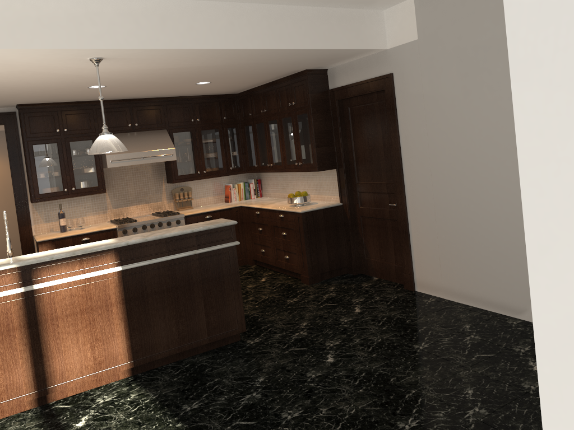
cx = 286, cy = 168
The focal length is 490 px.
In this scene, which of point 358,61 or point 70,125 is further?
point 70,125

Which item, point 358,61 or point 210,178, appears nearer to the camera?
point 358,61

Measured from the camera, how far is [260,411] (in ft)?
10.6

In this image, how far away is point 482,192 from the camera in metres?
4.40

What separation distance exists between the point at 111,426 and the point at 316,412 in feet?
4.44

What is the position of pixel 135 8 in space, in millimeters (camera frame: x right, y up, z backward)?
(-1193, 1257, -3894)

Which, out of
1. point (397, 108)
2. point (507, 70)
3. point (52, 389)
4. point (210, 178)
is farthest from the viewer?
point (210, 178)

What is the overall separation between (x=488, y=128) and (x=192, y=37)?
2.64m

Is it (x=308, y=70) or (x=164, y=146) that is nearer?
(x=308, y=70)

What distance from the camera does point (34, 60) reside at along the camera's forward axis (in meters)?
3.88

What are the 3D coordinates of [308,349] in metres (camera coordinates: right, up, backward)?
(0.17, -1.51, -4.12)

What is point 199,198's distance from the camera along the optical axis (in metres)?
7.69

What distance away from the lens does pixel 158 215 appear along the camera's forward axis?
699cm

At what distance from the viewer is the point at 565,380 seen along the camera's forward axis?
1.63 feet

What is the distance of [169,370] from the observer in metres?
4.00

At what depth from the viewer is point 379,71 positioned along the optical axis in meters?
5.36

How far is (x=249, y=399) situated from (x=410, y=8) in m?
3.79

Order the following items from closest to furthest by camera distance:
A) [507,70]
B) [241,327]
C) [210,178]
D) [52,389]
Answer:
[52,389]
[507,70]
[241,327]
[210,178]

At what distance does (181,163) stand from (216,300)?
334cm

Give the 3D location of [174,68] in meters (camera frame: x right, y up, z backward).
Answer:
(-1.13, 1.00, -4.94)

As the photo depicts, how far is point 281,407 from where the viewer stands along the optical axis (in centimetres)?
325

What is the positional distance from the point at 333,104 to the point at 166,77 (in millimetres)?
2032

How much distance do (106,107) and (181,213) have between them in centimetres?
178
